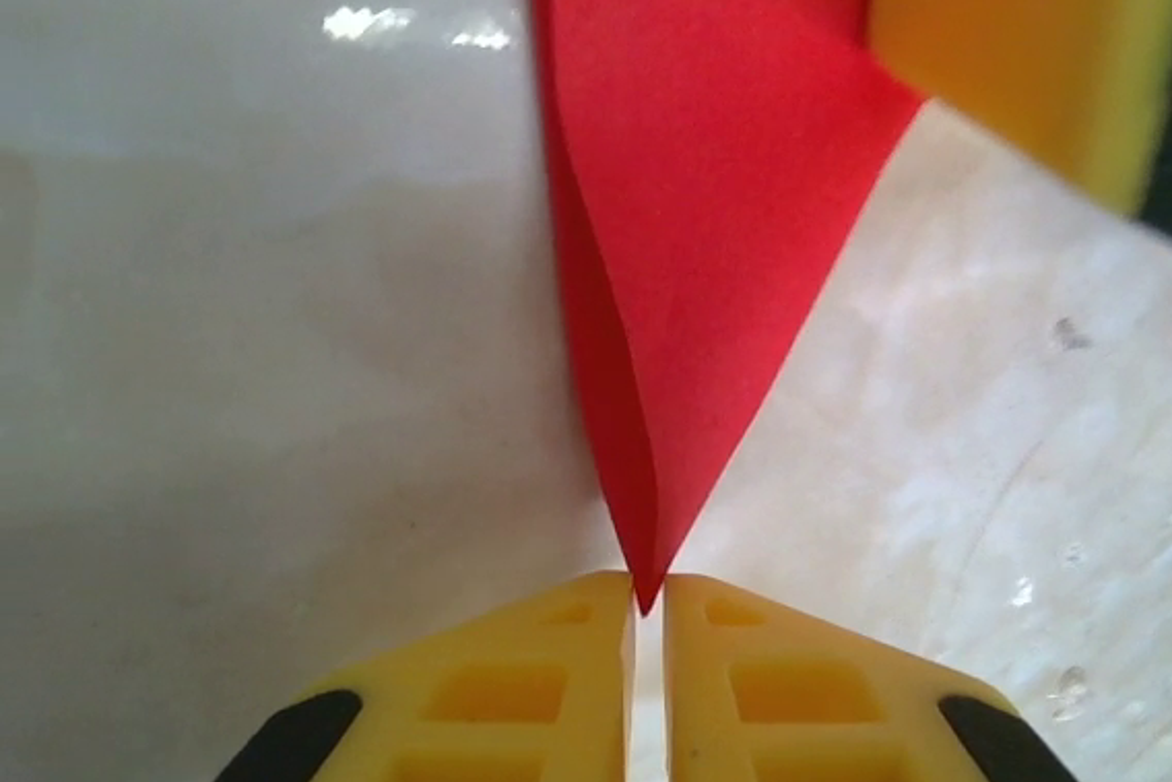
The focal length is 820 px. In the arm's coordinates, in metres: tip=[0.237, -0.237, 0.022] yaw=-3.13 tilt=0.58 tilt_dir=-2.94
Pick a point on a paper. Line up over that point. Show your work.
Paper: pixel (712, 161)
Going straight down, the gripper lands at: (606, 558)
Gap right in the image ≈ 0.012 m
Gap up in the image ≈ 0.050 m
Image right, in the arm's axes = (cos(yaw), sin(yaw)) = (cos(-3.13), sin(-3.13)) = (-1.000, -0.012)
Image up, in the arm's axes = (-sin(yaw), cos(yaw)) = (0.012, -1.000)
Move = gap right · image right + gap up · image up = 0.012 · (-1.000, -0.012) + 0.050 · (0.012, -1.000) = (-0.011, -0.050) m
Target = tip + move = (0.237, -0.237) + (-0.011, -0.050) = (0.226, -0.287) m
Distance to move = √((-0.011)² + (-0.050)²) = 0.051 m
Already lined up (within 0.02 m)? 0.051 ≥ 0.02, so no
